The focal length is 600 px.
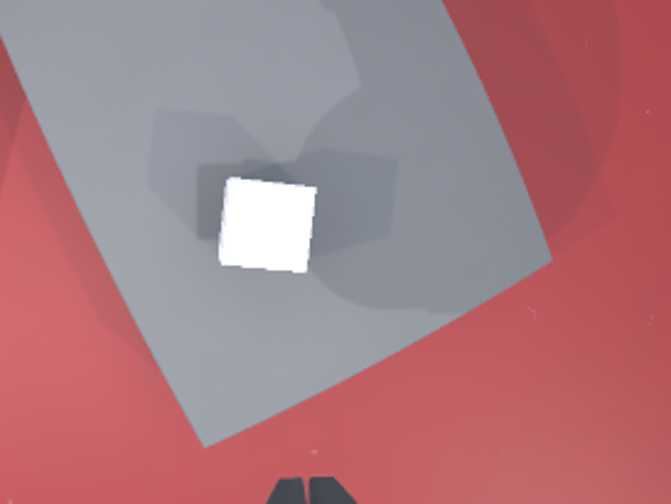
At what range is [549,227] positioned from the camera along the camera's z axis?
1.169 feet

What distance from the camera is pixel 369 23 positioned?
10.15 inches

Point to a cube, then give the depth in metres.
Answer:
(266, 224), 0.223 metres

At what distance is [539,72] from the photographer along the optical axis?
0.346 metres

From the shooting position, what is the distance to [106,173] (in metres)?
0.237

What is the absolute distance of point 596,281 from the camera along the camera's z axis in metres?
0.369

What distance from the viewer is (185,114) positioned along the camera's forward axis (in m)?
0.243

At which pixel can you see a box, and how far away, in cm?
[281, 82], 25.1 cm

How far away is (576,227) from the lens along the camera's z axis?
0.361m
